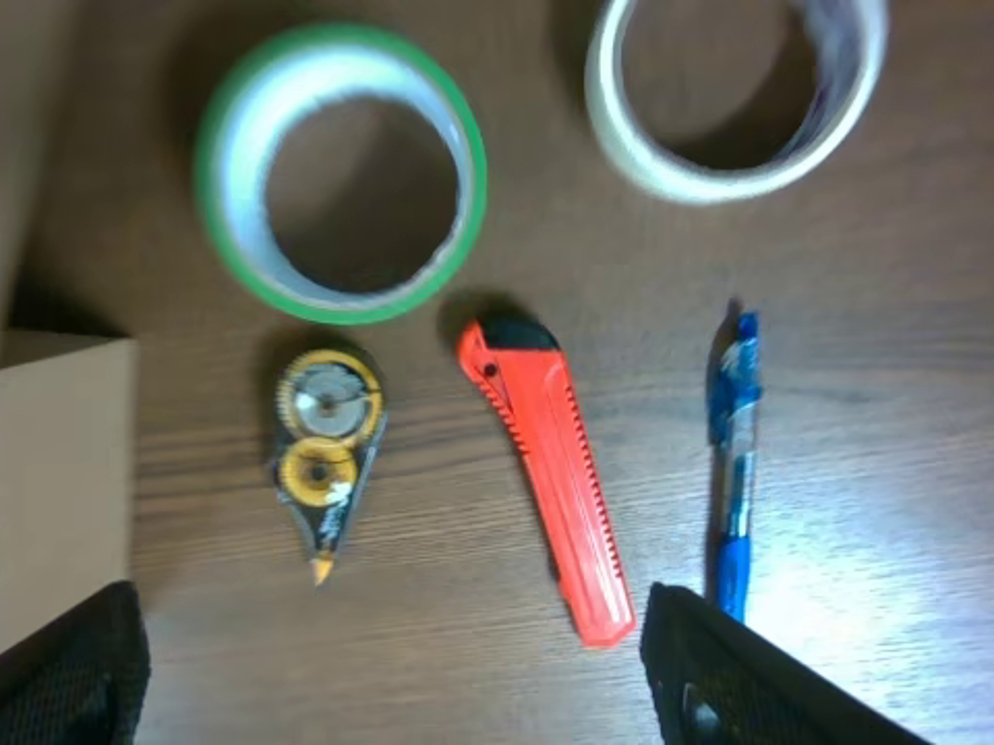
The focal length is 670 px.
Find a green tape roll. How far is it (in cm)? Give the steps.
Location: (330, 63)
Edge pixels: (235, 68), (446, 279)
Apparent size = √((446 − 235)² + (279 − 68)²) = 298 px
Actual size ≈ 9.2 cm
Depth = focal length × actual size / apparent size = 670 × 9.2 / 298 = 20.7 cm
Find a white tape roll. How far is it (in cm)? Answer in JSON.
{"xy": [634, 147], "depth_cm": 22.6}
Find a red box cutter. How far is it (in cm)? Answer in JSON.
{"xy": [514, 363], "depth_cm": 25.0}
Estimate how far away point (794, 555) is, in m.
0.273
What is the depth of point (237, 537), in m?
0.286
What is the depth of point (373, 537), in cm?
28.2
